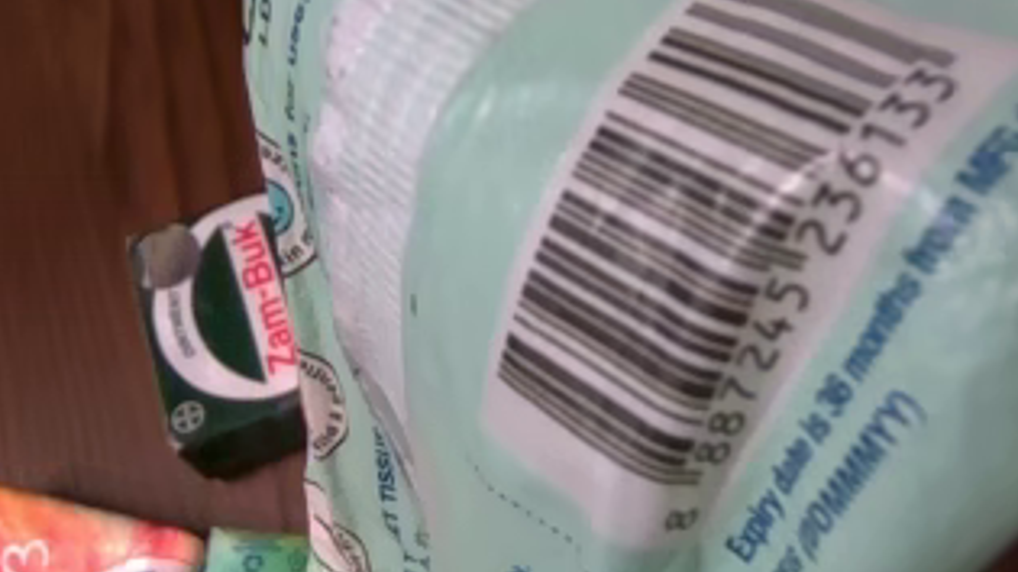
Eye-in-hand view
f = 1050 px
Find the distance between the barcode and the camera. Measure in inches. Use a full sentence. Seen from the camera, the barcode lies at a depth of 2.3 inches.
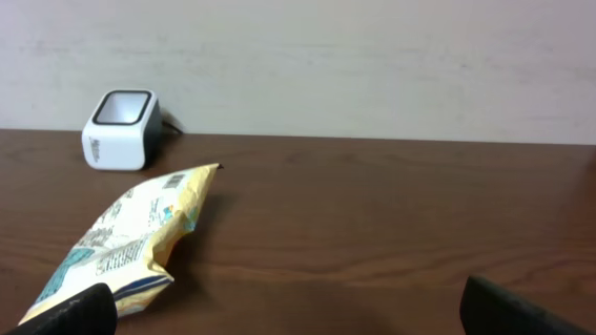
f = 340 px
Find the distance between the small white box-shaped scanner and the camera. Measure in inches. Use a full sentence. Seen from the camera, the small white box-shaped scanner lies at a depth of 18.5 inches.
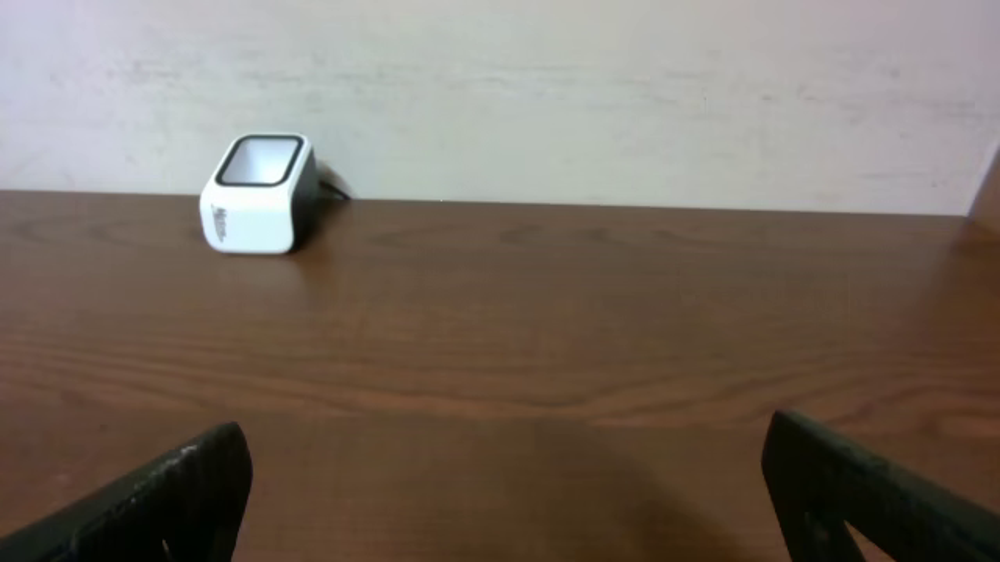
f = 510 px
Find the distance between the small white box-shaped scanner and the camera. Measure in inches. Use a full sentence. Seen from the camera, the small white box-shaped scanner lies at a depth of 18.3 inches.
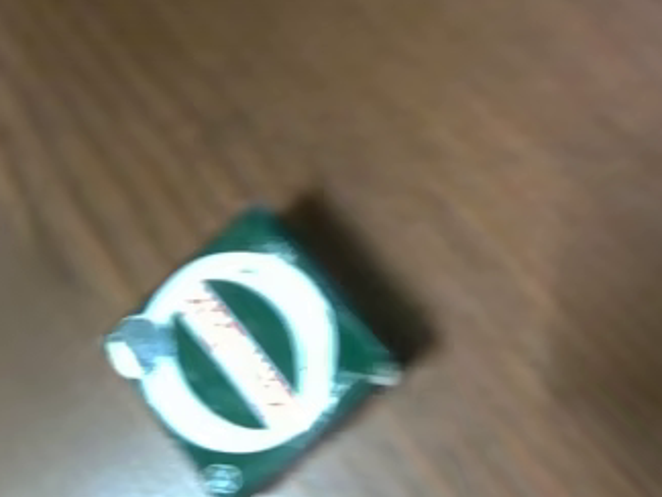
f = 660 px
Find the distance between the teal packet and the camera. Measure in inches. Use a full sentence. Seen from the camera, the teal packet lies at a depth of 7.2 inches.
